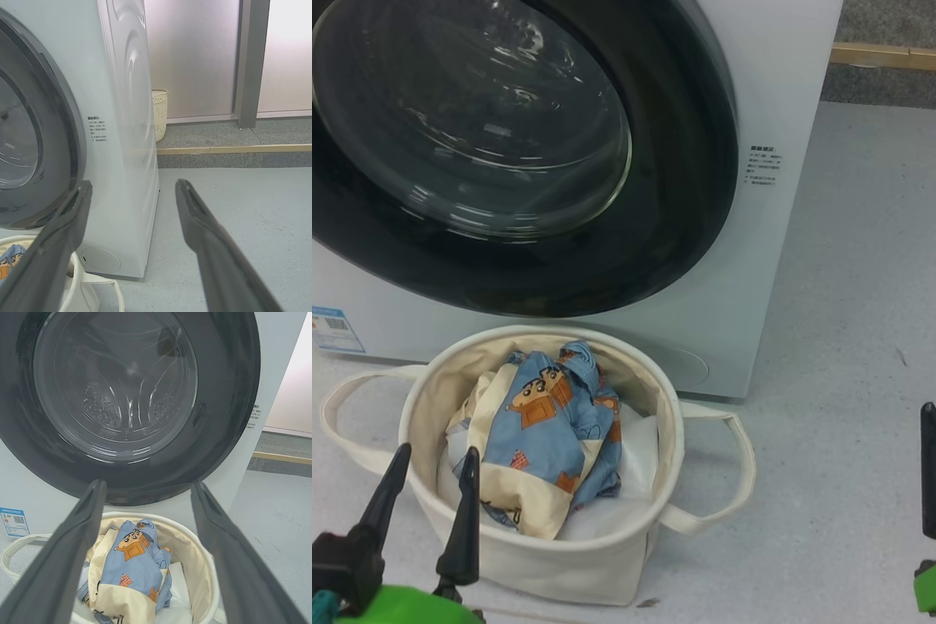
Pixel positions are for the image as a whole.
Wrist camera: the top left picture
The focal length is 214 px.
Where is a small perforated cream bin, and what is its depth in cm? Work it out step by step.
Pixel: (159, 113)
Edge pixels: (159, 89), (159, 141)
Span in the image = 141 − 89 = 52 px
True span ≈ 26.6 cm
Depth = focal length × true span ÷ span in the image = 214 × 26.6 ÷ 52 = 109.5 cm
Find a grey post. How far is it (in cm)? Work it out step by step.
Pixel: (249, 64)
Edge pixels: (236, 63), (263, 64)
Span in the image = √((263 − 236)² + (64 − 63)²) = 27 px
True span ≈ 13.1 cm
Depth = focal length × true span ÷ span in the image = 214 × 13.1 ÷ 27 = 103.8 cm
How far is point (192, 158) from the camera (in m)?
1.087
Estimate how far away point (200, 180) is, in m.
1.003
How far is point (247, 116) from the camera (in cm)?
116.6
